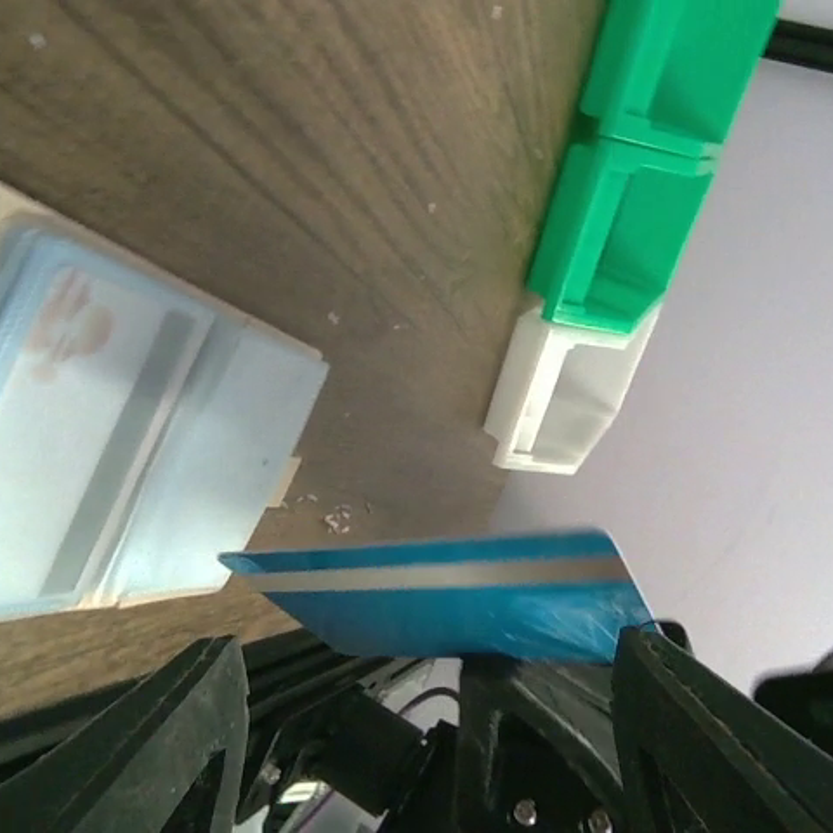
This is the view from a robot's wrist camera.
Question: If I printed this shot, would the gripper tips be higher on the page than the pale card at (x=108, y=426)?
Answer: no

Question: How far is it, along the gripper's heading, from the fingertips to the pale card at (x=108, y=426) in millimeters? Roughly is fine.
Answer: 88 mm

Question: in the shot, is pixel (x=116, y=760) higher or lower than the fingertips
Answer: lower

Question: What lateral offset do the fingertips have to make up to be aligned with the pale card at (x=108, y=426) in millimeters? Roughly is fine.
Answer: left: 84 mm

